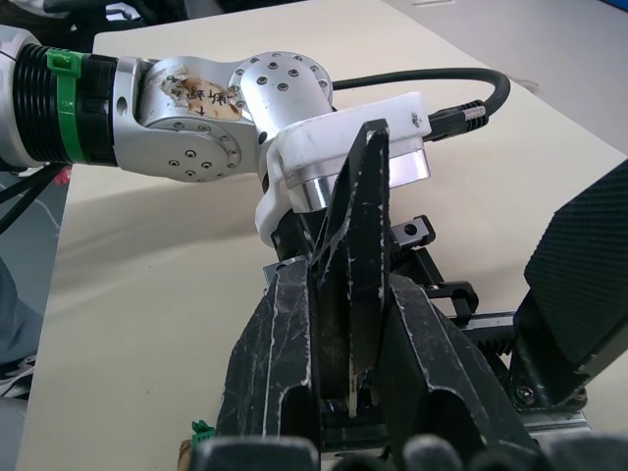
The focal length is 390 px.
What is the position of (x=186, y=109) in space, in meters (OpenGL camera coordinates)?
(-0.064, 0.060, -0.187)

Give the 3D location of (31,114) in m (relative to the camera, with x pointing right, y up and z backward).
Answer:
(-0.134, 0.056, -0.178)

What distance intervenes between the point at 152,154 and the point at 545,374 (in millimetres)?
191

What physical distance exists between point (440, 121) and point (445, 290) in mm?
57

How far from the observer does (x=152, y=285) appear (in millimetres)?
215

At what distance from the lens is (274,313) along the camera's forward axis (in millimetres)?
68

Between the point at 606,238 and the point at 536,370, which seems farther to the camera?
the point at 536,370

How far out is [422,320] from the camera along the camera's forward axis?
6.9 cm

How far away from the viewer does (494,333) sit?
117 mm

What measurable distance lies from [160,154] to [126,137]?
18 mm

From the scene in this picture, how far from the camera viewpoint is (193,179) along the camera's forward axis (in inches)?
8.44

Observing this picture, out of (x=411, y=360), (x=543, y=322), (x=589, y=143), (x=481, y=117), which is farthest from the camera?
(x=589, y=143)

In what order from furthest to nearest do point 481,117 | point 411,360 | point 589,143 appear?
1. point 589,143
2. point 481,117
3. point 411,360

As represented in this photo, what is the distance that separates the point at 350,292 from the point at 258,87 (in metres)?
0.153

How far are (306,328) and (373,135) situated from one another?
3.5 centimetres

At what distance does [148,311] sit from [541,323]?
0.595 feet

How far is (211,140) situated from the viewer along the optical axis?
0.196 meters

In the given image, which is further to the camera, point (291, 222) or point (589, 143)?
point (589, 143)

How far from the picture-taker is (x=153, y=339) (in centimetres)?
19.1

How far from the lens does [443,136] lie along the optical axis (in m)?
0.135

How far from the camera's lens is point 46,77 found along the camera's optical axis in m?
0.176

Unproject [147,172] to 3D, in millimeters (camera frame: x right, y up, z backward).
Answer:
(-92, 33, -208)

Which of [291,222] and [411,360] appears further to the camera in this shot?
[291,222]
